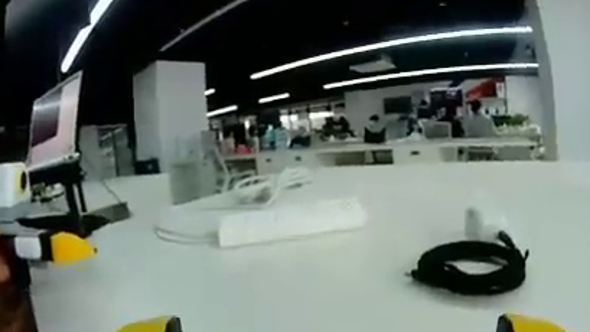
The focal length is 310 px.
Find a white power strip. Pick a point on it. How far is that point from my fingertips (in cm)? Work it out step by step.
Where the fingertips would meet: at (365, 314), depth: about 12.8 cm
White power strip: at (282, 223), depth: about 40.1 cm
Ahead = object depth - fingertip depth = 40.1 - 12.8 = 27.3 cm
Right of the fingertips: about -8.9 cm
Down from the fingertips: about -1.1 cm
Total distance = sqrt(ahead^2 + right^2 + down^2) = sqrt(27.3^2 + (-8.9)^2 + (-1.1)^2) = 28.7 cm
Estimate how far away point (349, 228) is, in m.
0.414
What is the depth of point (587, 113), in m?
2.169
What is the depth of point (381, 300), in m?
0.230
